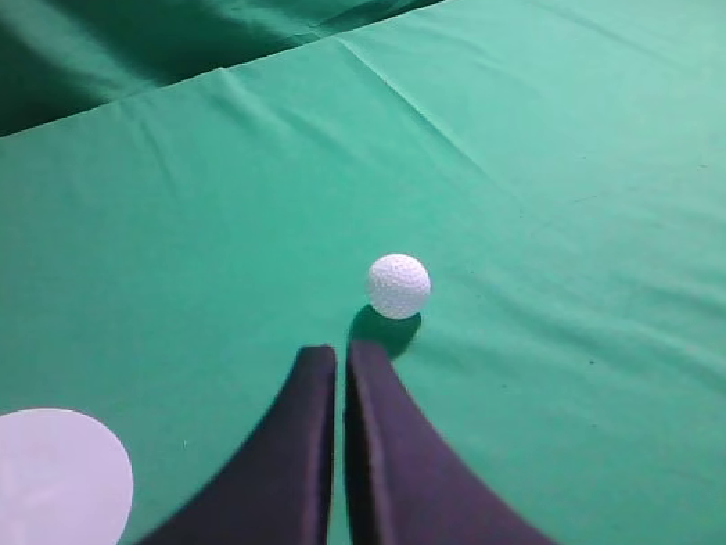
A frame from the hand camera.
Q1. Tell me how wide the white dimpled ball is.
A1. 3.7 cm

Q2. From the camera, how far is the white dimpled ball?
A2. 40.9 cm

